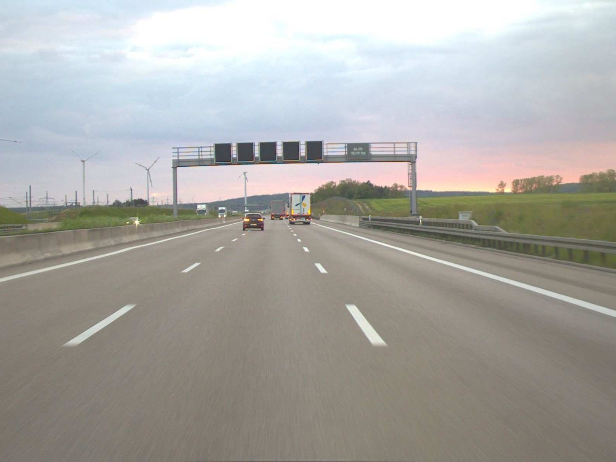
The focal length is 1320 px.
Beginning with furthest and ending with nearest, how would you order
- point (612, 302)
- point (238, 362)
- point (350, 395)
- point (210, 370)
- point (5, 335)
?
point (612, 302) → point (5, 335) → point (238, 362) → point (210, 370) → point (350, 395)

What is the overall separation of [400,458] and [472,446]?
26.8 inches

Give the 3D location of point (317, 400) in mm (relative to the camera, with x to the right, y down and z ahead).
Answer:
(72, 1353, 10592)

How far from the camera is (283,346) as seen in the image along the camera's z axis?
1477 cm

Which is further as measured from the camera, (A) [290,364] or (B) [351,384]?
(A) [290,364]

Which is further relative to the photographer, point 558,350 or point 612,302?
point 612,302

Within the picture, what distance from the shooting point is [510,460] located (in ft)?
26.6

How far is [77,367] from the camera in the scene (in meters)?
12.7

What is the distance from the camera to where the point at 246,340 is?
15.4 metres

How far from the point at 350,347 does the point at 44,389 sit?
451 centimetres

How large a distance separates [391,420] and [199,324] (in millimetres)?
8112

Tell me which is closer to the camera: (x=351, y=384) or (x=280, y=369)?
(x=351, y=384)

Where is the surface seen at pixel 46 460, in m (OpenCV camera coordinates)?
(-1.58, 1.38, 7.98)

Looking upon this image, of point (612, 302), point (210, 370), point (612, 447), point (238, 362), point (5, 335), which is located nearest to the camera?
point (612, 447)

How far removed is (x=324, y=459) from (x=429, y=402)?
2.64m

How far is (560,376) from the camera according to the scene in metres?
12.2

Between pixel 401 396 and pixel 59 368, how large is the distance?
3.56 metres

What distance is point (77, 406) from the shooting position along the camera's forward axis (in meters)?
10.2

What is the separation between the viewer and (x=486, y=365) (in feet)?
43.1

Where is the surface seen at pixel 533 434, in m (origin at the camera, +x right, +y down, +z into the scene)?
(1.53, 1.38, 9.02)

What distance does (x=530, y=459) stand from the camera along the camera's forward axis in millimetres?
8189

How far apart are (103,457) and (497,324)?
413 inches

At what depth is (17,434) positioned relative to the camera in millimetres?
8921
